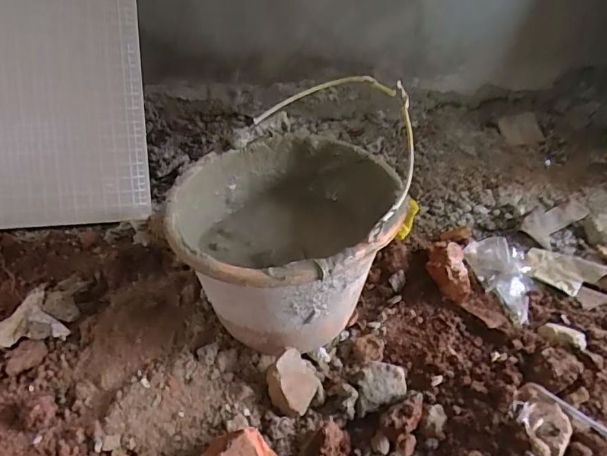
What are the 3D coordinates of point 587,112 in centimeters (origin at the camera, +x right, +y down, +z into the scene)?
(68.1, -27.6, 119.0)

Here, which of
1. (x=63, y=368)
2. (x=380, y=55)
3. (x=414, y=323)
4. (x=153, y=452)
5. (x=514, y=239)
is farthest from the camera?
(x=380, y=55)

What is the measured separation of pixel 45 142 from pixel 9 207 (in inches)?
5.21

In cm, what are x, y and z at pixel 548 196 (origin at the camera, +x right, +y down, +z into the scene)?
(48.2, -6.2, 97.8)

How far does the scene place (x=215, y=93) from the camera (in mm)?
1093

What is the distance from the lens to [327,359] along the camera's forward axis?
0.643 meters

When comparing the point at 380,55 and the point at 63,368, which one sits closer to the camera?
the point at 63,368

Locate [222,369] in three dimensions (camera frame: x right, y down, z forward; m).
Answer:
(-0.101, 0.175, 0.613)

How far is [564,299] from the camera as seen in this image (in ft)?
2.414

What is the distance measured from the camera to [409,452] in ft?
1.805

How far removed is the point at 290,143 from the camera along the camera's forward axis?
2.210ft

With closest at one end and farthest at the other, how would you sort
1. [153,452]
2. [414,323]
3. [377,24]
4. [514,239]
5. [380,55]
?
[153,452] < [414,323] < [514,239] < [377,24] < [380,55]

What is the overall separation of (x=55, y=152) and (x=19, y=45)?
7.32 inches

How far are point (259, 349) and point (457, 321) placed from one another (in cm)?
27.6

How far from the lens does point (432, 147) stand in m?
1.099

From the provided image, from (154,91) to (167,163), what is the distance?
15.7cm

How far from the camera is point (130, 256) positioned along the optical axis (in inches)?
31.31

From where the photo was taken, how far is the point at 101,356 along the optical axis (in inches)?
24.41

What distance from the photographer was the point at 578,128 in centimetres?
117.4

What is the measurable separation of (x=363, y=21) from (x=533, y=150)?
49.5 centimetres

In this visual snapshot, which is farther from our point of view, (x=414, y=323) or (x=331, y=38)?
(x=331, y=38)

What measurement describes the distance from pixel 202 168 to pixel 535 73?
93.5 centimetres
